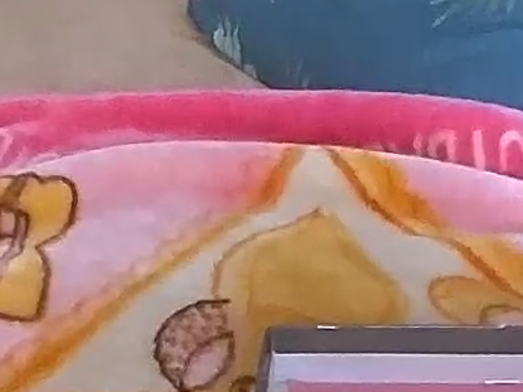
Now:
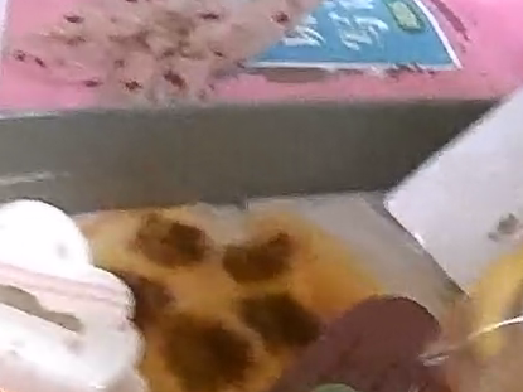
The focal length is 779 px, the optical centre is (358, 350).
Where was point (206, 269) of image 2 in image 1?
out of view
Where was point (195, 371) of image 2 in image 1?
out of view
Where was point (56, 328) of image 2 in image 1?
out of view
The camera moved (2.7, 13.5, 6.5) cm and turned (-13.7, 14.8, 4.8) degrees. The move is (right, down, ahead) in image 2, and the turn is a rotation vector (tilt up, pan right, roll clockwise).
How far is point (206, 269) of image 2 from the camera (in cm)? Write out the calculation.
In image 1: out of view, so can't triangulate
Depth by eye ≈ 21.4 cm
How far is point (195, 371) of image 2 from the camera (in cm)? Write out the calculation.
In image 1: out of view, so can't triangulate
Depth by eye ≈ 19.1 cm
